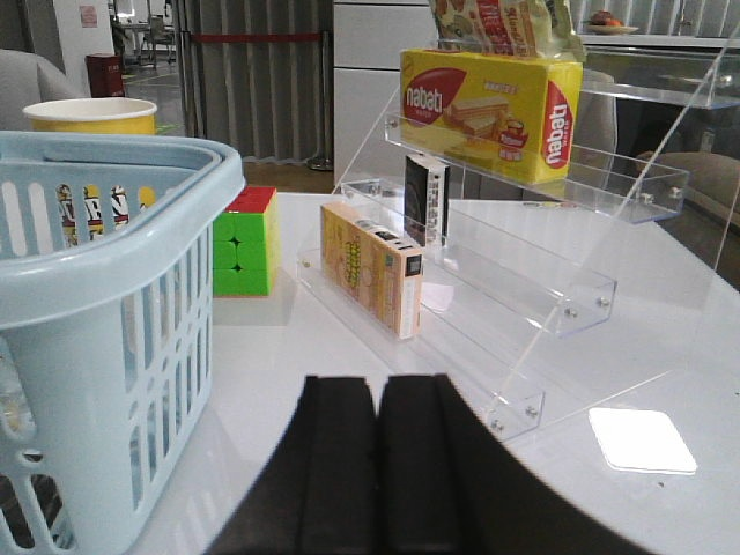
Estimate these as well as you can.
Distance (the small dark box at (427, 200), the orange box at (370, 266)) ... 3.1 inches
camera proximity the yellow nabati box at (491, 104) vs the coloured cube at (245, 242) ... The yellow nabati box
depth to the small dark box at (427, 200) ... 19.7 inches
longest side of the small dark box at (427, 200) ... 3.2 inches
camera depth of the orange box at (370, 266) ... 20.4 inches
